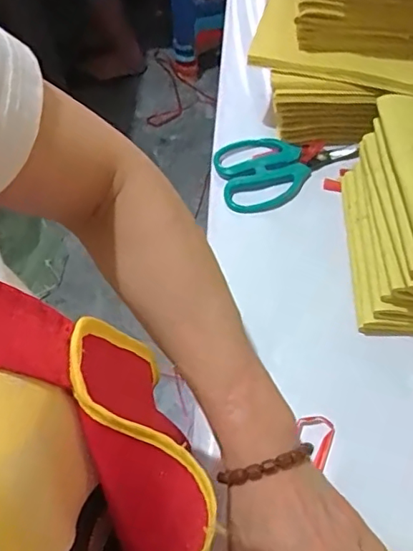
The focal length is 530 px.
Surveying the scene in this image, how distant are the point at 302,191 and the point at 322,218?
35 mm

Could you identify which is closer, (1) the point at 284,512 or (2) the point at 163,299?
(1) the point at 284,512

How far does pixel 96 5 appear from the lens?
2043mm

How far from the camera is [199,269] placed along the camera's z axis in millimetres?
335

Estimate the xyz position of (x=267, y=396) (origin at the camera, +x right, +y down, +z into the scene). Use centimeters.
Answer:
(3.8, 7.4, 32.0)

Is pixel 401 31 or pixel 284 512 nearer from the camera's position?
pixel 284 512

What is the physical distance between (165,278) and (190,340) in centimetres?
4.1

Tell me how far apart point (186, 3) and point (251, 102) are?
141.6 cm

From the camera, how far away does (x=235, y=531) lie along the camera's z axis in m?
0.297

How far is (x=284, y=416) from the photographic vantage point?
0.317 meters

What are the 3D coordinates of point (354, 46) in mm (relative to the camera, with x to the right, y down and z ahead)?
(136, -206, 500)

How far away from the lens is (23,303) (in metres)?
0.163

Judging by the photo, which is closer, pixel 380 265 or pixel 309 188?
pixel 380 265

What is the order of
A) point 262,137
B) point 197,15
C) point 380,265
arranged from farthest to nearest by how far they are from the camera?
point 197,15, point 262,137, point 380,265

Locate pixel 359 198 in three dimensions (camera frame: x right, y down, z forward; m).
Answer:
(0.138, -0.068, 0.478)

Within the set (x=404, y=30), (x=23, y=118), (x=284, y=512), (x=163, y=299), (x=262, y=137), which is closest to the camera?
(x=23, y=118)

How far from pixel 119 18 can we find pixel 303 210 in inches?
69.82

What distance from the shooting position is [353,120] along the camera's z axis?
1.677 ft

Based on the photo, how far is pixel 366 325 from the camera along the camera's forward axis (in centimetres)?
41.9

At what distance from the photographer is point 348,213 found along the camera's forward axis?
490 millimetres

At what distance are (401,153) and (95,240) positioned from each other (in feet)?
0.791

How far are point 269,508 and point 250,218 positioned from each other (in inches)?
12.02

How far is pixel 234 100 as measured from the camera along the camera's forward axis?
603 millimetres
